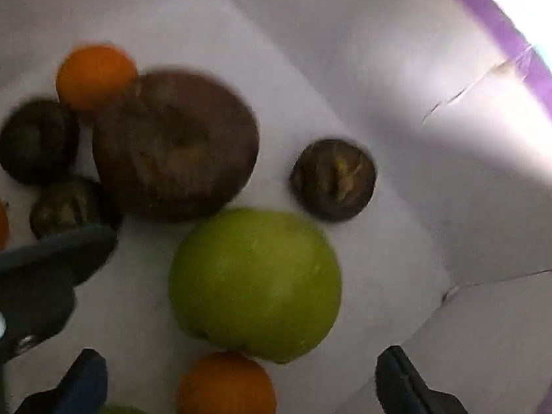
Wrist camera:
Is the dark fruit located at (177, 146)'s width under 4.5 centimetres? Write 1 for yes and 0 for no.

0

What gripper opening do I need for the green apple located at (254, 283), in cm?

Around 6.1 centimetres

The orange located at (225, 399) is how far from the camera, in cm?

Around 14.3 centimetres

